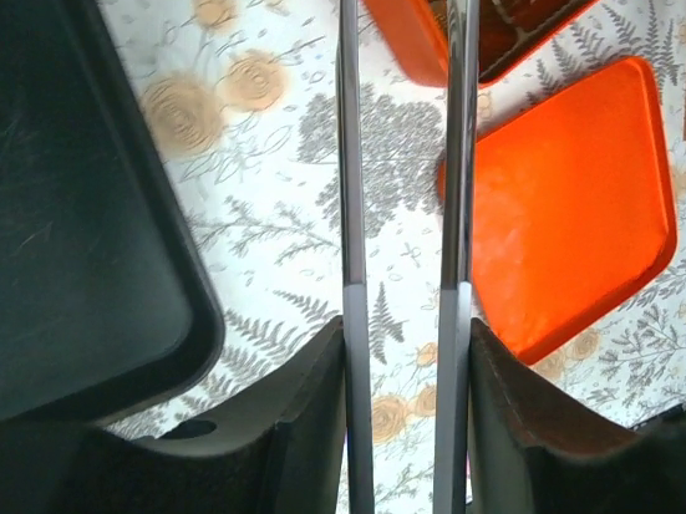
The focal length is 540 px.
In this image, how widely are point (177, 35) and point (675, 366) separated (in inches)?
20.02

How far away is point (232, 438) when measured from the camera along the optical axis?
70mm

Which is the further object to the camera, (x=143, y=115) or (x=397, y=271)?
(x=397, y=271)

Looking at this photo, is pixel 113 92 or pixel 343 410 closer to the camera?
pixel 343 410

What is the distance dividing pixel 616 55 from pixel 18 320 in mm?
397

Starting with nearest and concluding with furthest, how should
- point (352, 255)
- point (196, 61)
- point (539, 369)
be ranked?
point (352, 255) < point (196, 61) < point (539, 369)

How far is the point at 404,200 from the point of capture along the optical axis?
0.334 metres

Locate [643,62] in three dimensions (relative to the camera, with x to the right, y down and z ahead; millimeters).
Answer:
(213, -138, 353)

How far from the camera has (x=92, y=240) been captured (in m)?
0.284

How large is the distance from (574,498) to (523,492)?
18mm

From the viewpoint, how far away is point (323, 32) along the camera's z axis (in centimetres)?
28.8

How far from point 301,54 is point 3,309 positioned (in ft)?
0.636

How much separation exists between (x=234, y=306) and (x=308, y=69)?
0.139 metres

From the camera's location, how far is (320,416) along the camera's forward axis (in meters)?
0.098

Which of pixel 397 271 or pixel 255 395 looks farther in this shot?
pixel 397 271

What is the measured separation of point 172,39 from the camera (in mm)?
267

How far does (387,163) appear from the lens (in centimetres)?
32.3

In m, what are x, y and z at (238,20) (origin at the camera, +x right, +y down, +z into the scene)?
(-0.051, -0.117, 0.273)

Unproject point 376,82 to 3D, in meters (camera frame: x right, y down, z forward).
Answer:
(0.020, -0.099, 0.305)

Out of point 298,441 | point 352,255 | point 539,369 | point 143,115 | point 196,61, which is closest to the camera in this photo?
point 298,441

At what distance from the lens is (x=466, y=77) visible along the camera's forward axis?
12.0 cm

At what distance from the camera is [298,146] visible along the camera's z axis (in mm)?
302

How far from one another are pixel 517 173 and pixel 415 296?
10.8cm
